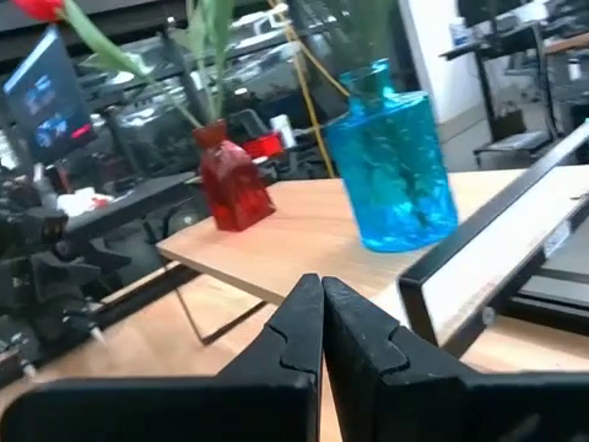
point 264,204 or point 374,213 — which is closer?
point 374,213

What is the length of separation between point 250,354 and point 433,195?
0.648 ft

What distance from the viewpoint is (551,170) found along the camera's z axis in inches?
7.72

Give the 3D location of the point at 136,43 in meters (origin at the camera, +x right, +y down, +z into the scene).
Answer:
(-1.451, -1.629, 3.618)

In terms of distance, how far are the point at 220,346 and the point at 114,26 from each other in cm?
347.9

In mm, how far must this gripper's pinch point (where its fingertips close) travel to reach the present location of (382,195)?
138

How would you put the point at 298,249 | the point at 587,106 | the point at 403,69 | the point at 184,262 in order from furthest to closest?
the point at 403,69, the point at 587,106, the point at 184,262, the point at 298,249

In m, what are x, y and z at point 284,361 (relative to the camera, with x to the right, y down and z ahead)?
(-0.002, 0.022, 0.062)

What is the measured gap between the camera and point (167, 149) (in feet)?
12.03

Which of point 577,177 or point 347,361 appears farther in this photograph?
point 577,177

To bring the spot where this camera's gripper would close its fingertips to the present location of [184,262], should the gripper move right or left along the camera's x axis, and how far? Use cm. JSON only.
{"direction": "left", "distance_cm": 12.0}

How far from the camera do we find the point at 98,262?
595mm

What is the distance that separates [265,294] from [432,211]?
0.383 feet

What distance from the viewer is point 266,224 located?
399 mm

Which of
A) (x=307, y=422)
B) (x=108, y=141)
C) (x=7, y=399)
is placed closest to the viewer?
(x=307, y=422)

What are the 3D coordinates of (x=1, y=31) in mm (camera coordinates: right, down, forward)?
(-2159, -1397, 2874)

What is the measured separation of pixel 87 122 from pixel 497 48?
111.14 inches

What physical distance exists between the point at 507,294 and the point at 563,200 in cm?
8.6

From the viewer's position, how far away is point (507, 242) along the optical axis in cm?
20.6

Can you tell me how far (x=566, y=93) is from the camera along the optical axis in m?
2.50

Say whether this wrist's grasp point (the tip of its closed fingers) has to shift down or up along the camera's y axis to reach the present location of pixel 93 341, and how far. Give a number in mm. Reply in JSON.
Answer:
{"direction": "down", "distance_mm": 184}

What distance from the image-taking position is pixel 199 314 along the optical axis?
61.8 cm

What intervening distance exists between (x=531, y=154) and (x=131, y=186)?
2.88m

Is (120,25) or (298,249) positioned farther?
(120,25)

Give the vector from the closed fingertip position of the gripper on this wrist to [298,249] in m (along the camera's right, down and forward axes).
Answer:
(-0.006, 0.003, 0.195)

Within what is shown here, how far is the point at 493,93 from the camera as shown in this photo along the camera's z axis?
3.43 metres

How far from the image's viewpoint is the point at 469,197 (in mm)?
283
